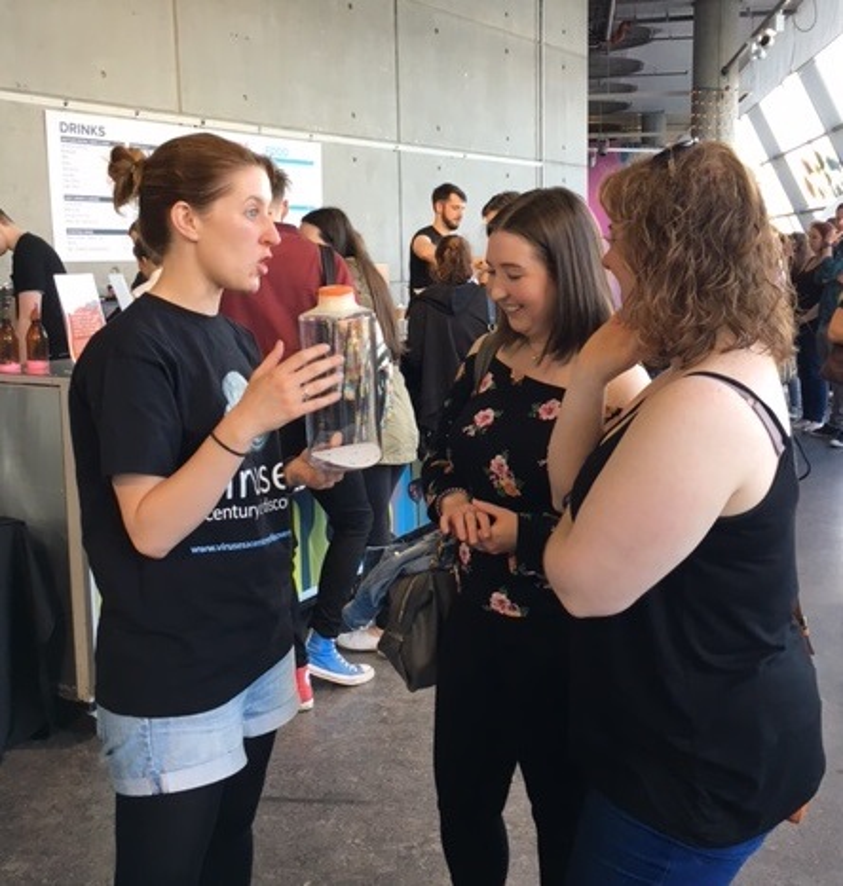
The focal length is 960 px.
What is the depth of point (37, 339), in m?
3.348
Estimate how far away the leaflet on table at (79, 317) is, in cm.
289.1
